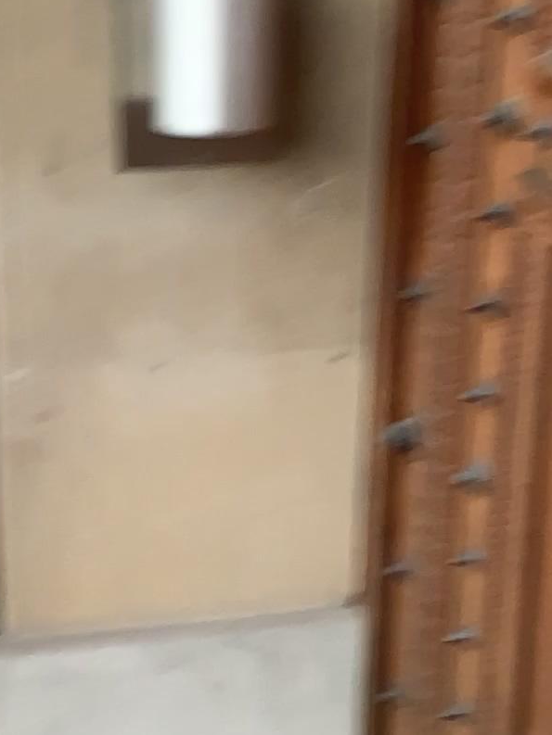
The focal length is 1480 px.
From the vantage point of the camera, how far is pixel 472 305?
1.66m

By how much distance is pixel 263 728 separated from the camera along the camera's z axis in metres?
2.09

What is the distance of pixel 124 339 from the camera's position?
186 cm

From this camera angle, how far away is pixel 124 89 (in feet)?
5.60

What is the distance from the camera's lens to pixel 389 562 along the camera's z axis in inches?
78.3

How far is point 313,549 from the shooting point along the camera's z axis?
6.68 ft

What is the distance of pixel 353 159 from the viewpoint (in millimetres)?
1847

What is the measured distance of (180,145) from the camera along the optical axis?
1770 millimetres

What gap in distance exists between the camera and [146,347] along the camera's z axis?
1.87 metres
